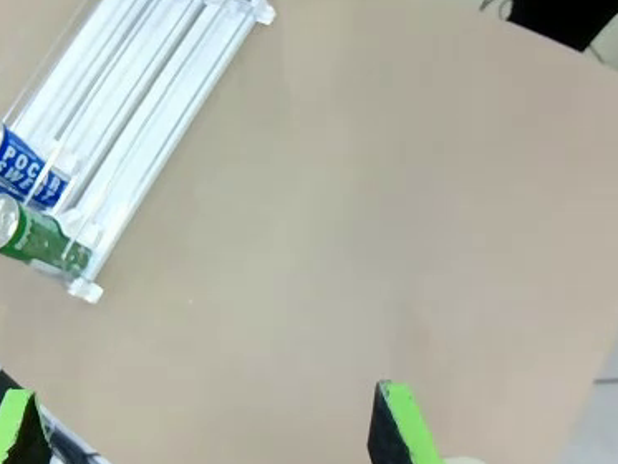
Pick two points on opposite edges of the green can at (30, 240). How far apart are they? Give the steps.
Real size ≈ 4.6 cm
Edges: (21, 259), (43, 214)
Size in the image = √((43 - 21)² + (259 - 214)²) = 50 px
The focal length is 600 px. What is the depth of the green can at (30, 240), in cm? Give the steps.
Distance from the camera = focal length × real size / size in the image = 600 × 4.6 / 50 = 55.2 cm
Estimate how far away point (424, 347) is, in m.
0.505
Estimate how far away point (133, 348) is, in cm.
59.1
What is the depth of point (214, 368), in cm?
55.9
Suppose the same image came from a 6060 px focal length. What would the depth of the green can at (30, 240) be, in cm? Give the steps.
Distance from the camera = focal length × real size / size in the image = 6060 × 4.6 / 50 = 557.5 cm
